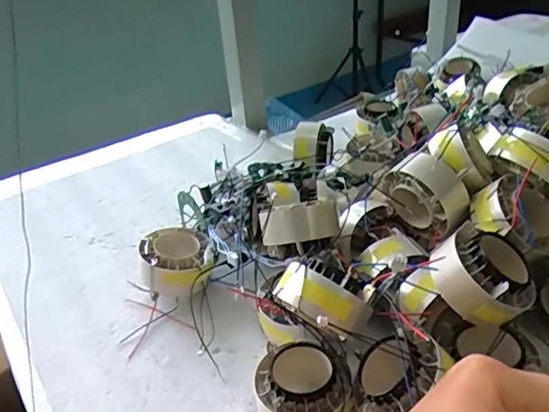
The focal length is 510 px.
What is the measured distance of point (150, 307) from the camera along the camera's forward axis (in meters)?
0.46

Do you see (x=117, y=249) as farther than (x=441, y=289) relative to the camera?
Yes

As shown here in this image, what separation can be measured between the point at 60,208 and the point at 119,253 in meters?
0.12

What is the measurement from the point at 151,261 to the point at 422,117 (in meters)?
0.30

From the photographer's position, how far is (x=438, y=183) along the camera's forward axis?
1.269 feet

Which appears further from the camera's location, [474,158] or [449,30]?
[449,30]

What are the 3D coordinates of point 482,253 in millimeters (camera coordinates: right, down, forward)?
(135, 31, 334)

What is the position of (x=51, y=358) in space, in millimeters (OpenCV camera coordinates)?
(-179, 122, 413)

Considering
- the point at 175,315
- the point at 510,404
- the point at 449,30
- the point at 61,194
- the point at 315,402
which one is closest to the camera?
the point at 510,404

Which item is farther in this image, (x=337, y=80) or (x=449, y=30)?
(x=337, y=80)

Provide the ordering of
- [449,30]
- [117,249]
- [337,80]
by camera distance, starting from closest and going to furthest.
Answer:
1. [117,249]
2. [449,30]
3. [337,80]

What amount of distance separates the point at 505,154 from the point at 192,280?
0.28 m

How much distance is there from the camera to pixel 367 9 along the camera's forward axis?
2.52 meters

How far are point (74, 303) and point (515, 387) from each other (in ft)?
1.25

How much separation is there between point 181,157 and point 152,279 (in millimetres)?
298

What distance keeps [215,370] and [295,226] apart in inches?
4.93

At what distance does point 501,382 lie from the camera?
0.21 m

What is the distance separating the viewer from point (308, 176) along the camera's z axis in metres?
0.52

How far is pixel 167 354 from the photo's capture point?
413 mm

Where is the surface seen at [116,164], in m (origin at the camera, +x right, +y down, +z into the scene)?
(-0.208, -0.055, 0.680)

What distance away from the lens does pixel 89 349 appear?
0.42 metres

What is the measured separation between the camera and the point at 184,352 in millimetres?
413

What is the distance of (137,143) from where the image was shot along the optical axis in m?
0.74
